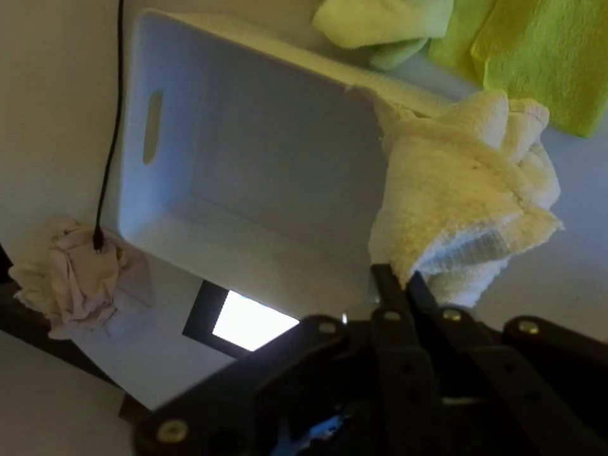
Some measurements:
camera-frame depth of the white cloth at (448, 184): 16.5 centimetres
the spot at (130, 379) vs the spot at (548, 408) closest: The spot at (548, 408)
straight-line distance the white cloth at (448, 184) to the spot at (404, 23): 36.5 centimetres
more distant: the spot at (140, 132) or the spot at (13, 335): The spot at (13, 335)
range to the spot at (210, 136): 68.1 centimetres
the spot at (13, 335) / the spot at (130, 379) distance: 137.1 centimetres
